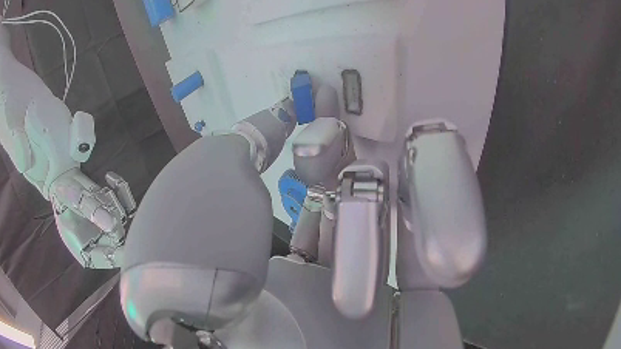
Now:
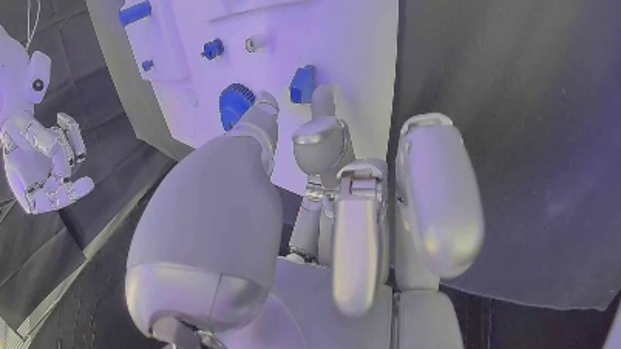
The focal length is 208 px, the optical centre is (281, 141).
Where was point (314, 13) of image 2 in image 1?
[392, 148]
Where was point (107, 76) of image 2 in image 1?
[147, 95]
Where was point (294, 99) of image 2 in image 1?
hidden
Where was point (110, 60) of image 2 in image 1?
[153, 93]
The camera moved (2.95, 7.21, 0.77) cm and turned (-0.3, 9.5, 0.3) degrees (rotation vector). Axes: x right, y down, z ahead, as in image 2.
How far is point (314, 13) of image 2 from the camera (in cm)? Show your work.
Same point in image 1: (392, 148)
Lens distortion: too large to triangulate
Estimated depth ~ 13.0 cm
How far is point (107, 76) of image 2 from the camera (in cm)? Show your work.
Same point in image 1: (147, 95)
Lens distortion: too large to triangulate
Estimated depth ~ 87.4 cm
